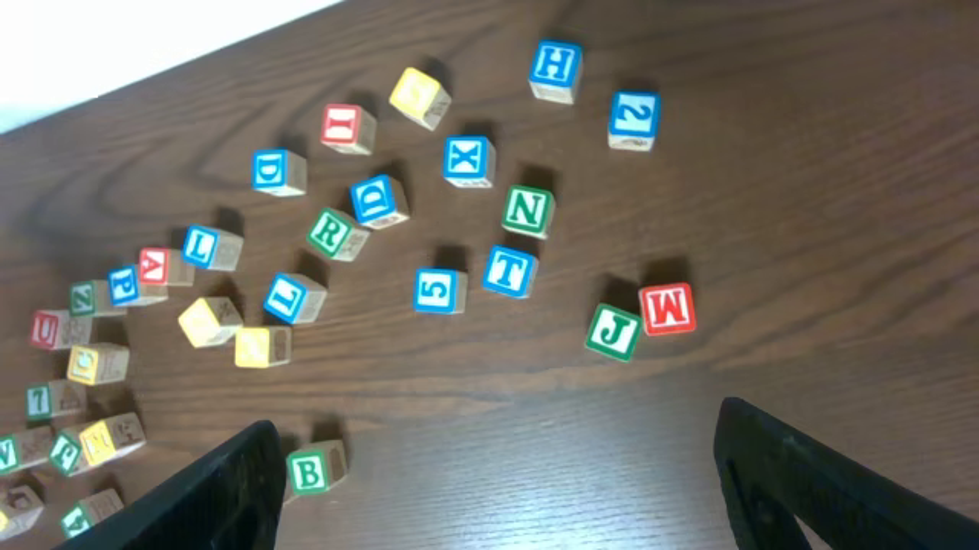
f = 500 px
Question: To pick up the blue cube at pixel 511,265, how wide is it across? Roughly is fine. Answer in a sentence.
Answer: In reality, the blue cube at pixel 511,265 is 32 mm wide.

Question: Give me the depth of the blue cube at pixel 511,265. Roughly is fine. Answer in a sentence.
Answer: The blue cube at pixel 511,265 is at a depth of 338 mm.

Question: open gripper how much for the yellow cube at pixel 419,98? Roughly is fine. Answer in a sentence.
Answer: The yellow cube at pixel 419,98 has a width of 41 mm.

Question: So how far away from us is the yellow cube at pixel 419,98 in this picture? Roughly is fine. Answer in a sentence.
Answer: The depth at the yellow cube at pixel 419,98 is 361 mm.

